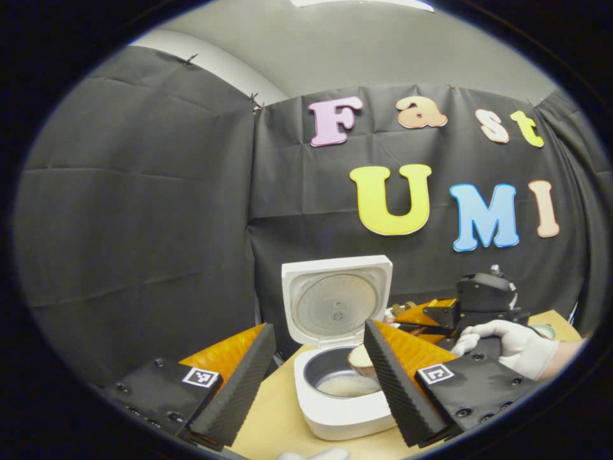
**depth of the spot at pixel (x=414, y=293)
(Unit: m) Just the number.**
0.764

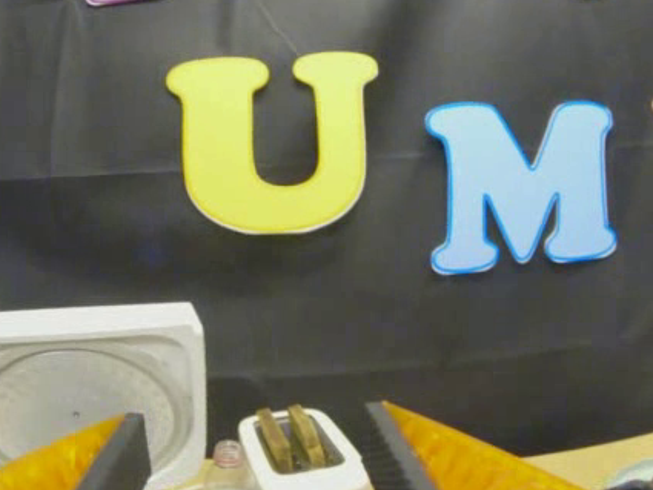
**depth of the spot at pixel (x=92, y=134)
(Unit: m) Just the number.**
0.781

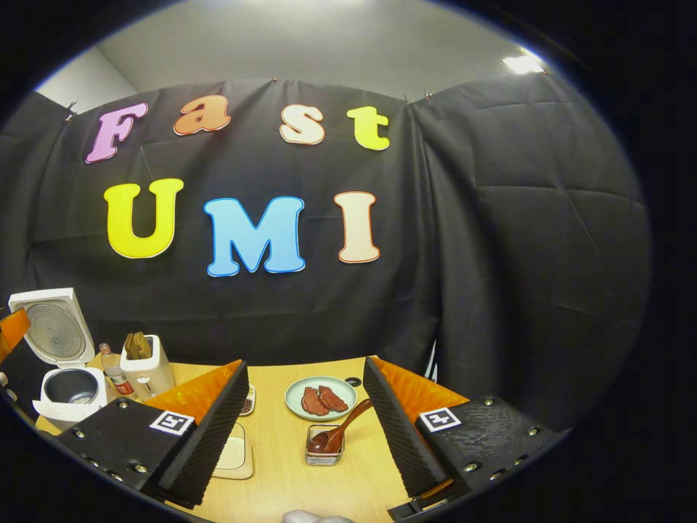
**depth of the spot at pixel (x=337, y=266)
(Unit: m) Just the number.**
0.853

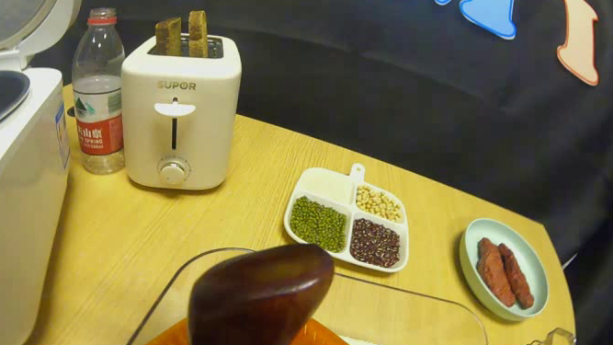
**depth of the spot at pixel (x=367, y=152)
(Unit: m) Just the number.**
0.613

